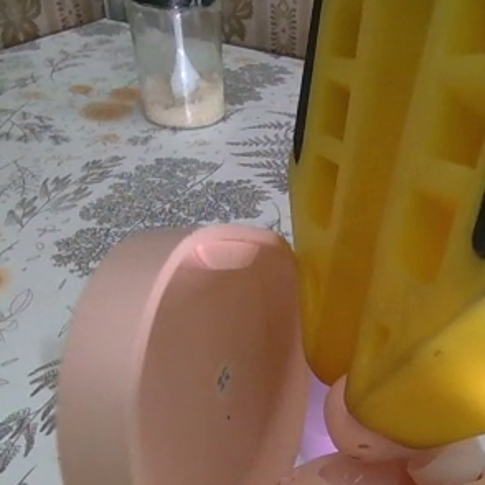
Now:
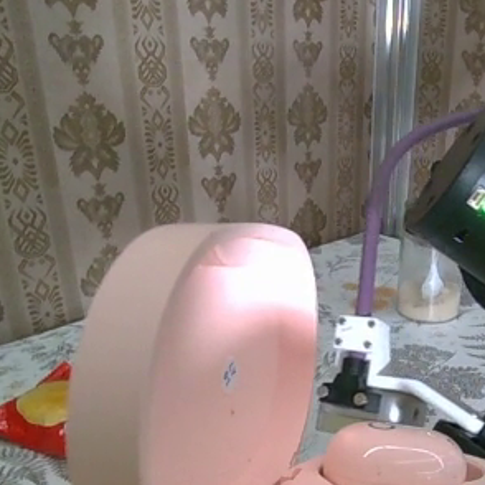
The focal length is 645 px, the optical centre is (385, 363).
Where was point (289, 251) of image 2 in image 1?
moved
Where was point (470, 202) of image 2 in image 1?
out of view
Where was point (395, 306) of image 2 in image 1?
[141, 110]
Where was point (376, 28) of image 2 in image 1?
out of view
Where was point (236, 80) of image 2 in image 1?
out of view
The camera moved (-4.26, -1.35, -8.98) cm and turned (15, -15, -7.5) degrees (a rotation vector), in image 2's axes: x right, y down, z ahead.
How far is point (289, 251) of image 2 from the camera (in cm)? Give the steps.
In image 1: it moved, so can't triangulate
Depth by eye: about 9.4 cm
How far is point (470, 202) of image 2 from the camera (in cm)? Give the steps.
In image 1: out of view, so can't triangulate
Depth by eye: about 22.0 cm
